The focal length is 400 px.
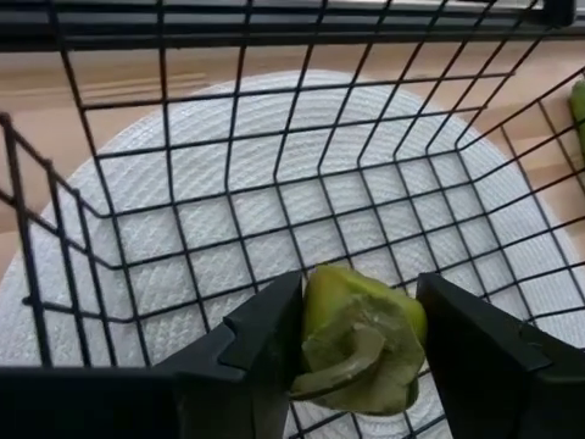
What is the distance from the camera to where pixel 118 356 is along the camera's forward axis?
180 millimetres

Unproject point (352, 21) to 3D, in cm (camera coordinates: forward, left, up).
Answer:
(28.1, -4.4, 14.3)

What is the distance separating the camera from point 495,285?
24.7 centimetres

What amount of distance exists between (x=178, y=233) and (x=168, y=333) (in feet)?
0.160

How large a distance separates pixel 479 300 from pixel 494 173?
0.739 feet

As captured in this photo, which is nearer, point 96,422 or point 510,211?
point 96,422

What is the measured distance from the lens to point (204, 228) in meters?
0.208

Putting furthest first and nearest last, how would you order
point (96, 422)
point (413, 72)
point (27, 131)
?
1. point (413, 72)
2. point (27, 131)
3. point (96, 422)

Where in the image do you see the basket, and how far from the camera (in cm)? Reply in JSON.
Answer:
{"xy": [302, 183], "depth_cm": 23.2}

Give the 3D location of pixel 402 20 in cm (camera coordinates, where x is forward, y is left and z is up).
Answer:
(29.7, -8.5, 15.4)

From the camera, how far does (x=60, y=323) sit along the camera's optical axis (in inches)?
7.08

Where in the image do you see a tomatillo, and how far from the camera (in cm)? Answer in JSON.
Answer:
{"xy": [357, 335], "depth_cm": 8.1}

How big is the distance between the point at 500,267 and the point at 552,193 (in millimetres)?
91

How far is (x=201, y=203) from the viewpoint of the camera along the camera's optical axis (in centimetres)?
21.2

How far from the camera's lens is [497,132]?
29.4 centimetres

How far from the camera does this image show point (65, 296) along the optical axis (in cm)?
18.4

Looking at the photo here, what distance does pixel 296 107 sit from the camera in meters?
0.248

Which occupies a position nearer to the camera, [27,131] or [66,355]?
[66,355]

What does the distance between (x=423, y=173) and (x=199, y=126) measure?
14.4cm
